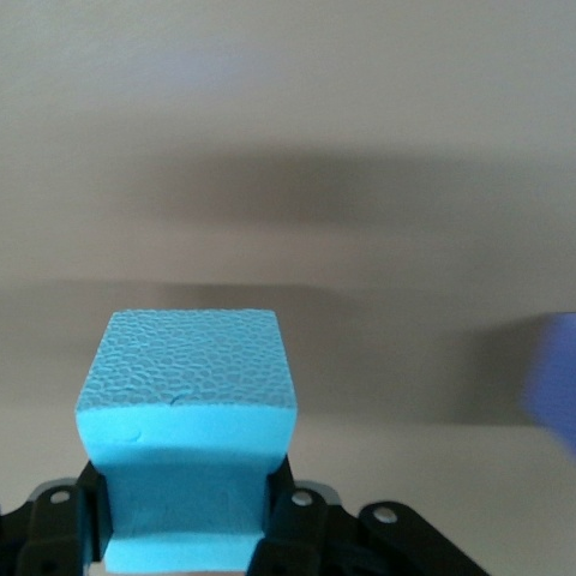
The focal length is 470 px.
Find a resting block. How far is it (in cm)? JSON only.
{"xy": [187, 411], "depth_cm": 11.7}
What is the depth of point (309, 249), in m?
0.220
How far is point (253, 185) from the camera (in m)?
0.209
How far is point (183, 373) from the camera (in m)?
0.128
